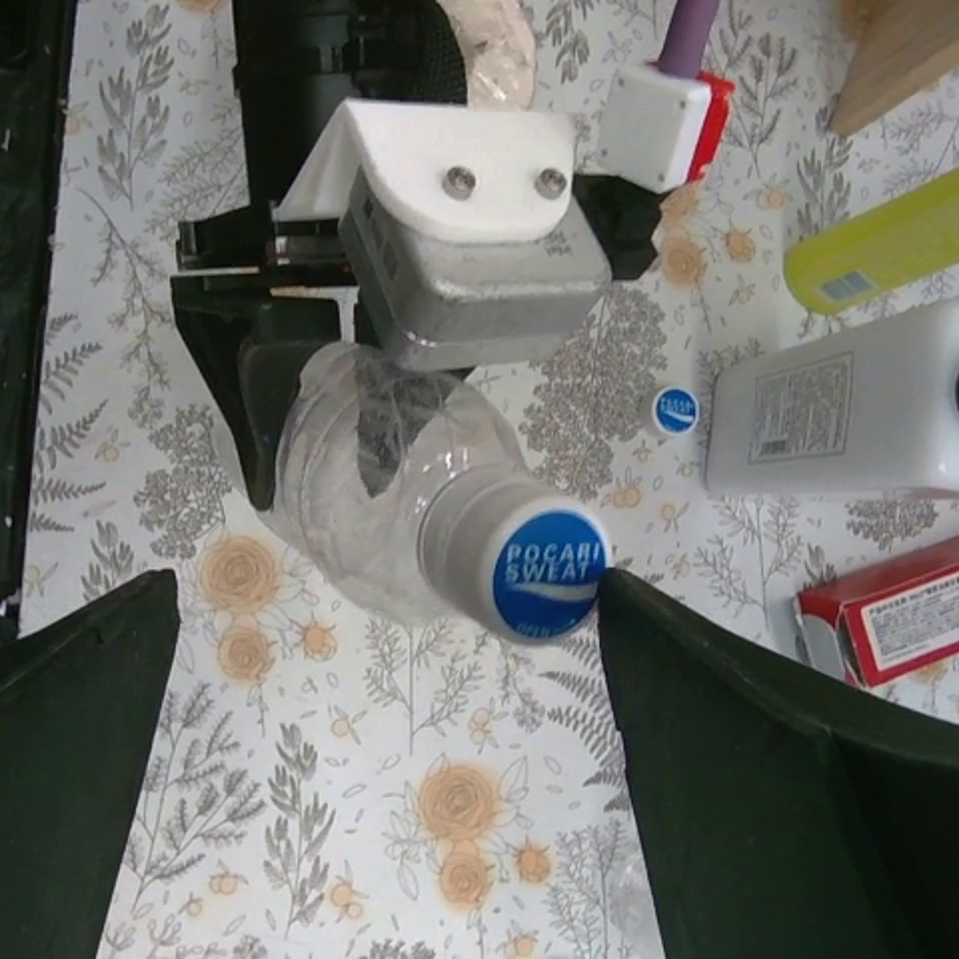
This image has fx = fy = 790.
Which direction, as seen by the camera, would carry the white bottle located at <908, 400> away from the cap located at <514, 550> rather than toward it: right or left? right
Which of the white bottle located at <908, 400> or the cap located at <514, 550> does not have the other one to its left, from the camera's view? the cap
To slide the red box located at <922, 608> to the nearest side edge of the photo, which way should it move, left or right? right
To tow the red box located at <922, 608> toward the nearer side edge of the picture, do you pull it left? no
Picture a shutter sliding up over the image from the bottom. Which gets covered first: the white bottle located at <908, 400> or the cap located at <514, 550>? the cap
